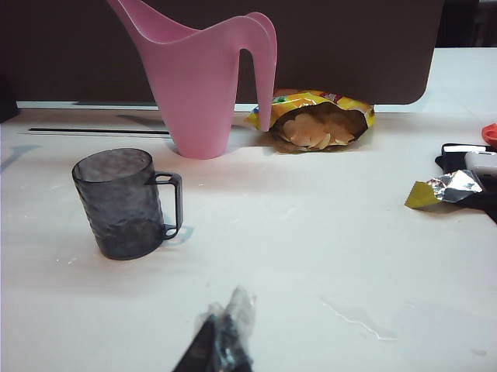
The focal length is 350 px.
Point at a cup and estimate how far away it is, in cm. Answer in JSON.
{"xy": [116, 181], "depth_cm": 32.9}
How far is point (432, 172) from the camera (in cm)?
50.9
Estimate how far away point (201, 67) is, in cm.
48.3
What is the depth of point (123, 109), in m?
0.821
